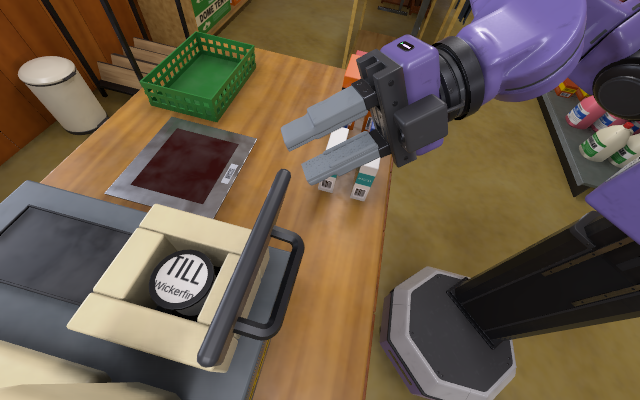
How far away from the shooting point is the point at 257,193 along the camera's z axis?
0.516 metres

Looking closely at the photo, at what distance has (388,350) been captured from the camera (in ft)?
3.617

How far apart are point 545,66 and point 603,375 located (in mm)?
1793

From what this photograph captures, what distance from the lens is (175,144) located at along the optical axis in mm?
555

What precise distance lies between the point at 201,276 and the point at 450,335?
1076mm

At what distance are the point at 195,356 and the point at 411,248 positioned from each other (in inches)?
56.03

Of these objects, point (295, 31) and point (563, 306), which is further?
point (295, 31)

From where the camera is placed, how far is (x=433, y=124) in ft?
0.688

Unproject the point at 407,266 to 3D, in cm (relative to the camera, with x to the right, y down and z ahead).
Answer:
(46.7, 35.5, 143.7)

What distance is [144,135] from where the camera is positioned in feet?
1.854

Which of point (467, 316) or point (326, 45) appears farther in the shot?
point (326, 45)

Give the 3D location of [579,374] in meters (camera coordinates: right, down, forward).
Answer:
(1.190, 0.800, 1.235)

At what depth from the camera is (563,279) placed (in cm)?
70.4

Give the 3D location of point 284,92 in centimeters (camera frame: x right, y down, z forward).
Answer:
(-9.2, -27.8, 69.7)

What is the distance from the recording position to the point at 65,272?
30.6 cm

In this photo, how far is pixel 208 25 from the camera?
7.608 feet

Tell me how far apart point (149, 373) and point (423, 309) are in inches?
40.51

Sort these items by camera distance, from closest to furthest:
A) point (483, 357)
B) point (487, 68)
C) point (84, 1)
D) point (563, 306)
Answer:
point (487, 68)
point (563, 306)
point (483, 357)
point (84, 1)

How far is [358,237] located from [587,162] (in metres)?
2.266

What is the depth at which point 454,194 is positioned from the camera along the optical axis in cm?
175.0

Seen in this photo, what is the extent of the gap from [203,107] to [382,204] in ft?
1.420

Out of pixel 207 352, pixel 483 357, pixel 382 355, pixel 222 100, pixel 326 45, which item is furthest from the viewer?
pixel 326 45

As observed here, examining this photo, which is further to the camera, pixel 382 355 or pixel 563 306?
pixel 382 355
